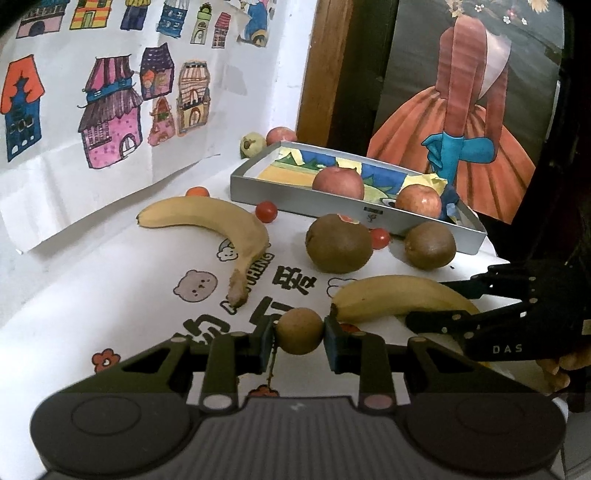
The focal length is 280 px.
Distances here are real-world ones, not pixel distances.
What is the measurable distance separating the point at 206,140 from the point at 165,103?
123 mm

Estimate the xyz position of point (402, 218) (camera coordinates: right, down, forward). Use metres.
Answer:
(0.128, -0.047, 0.316)

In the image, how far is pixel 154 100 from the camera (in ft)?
0.774

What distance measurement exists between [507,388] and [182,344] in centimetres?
10.7

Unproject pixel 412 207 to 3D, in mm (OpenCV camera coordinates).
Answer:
(151, -65, 336)

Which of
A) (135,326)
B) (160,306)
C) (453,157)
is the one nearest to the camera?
(135,326)

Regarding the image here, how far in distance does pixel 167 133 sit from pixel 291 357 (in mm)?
286

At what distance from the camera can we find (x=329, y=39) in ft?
1.523

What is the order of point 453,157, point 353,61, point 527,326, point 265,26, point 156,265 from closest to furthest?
point 527,326 < point 156,265 < point 265,26 < point 353,61 < point 453,157

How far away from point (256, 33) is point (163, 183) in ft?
1.103

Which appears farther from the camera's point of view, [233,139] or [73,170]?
[233,139]

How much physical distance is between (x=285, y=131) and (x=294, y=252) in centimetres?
37.8

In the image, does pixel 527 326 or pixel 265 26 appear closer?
pixel 527 326

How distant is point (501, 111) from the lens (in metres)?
0.591

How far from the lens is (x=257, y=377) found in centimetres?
16.1

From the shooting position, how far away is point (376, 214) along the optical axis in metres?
0.322

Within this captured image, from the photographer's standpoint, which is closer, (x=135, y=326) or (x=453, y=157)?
(x=135, y=326)

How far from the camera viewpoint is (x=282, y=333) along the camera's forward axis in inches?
5.41

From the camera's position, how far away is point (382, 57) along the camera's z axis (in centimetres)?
61.7

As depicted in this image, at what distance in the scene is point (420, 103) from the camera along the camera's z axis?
667 millimetres

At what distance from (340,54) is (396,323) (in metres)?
0.573

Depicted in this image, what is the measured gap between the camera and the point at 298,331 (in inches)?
5.34

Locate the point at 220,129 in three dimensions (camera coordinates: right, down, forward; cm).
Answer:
(-13.0, -21.4, 41.0)
